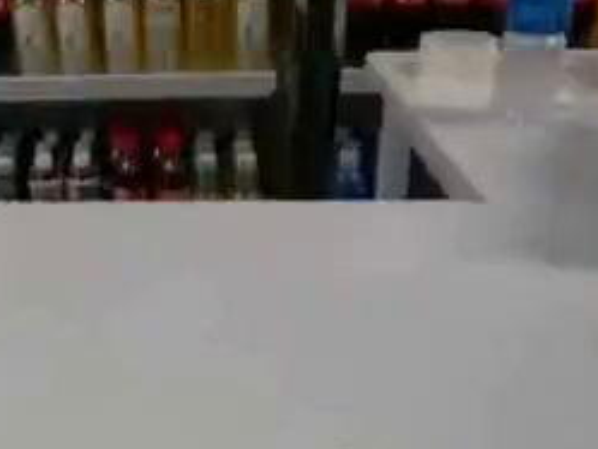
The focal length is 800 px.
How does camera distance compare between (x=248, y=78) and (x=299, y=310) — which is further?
(x=248, y=78)

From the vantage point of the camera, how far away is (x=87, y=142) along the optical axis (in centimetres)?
142.3

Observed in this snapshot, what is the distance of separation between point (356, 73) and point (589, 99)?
1.275ft

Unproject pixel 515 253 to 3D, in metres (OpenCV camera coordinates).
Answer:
(0.152, 0.023, 0.607)

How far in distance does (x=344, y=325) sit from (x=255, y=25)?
91.8 centimetres

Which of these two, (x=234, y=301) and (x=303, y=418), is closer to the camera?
(x=303, y=418)

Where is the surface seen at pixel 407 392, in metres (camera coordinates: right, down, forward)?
(0.056, 0.091, 0.435)

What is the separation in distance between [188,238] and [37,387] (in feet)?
0.688

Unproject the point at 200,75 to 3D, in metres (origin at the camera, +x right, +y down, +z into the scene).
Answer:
(-0.165, -0.239, 1.317)

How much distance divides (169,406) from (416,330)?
167 mm

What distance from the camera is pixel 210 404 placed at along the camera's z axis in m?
0.411

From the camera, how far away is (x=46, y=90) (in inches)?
50.44

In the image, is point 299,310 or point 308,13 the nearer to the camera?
point 299,310

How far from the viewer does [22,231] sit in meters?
0.592

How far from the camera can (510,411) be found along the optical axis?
42.6cm

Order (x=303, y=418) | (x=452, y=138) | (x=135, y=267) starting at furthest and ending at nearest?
(x=452, y=138) → (x=135, y=267) → (x=303, y=418)

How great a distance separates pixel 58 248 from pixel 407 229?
265 millimetres

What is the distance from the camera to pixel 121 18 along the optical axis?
1.287 metres

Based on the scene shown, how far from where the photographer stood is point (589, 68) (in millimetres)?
1160

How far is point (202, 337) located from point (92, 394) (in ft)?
0.278

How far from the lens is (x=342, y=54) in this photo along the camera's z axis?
4.163 feet

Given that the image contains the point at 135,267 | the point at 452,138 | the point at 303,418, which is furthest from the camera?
the point at 452,138

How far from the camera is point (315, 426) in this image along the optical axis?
1.316ft
